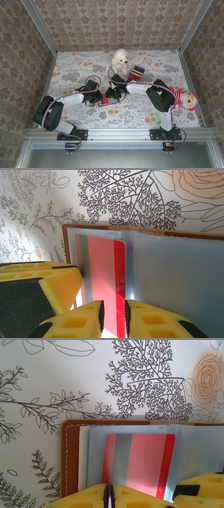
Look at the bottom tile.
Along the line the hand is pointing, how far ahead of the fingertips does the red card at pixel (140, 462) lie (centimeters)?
About 1.3 cm
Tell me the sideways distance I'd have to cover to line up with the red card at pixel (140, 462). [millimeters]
Right: 20 mm
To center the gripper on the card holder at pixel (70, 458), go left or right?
Left
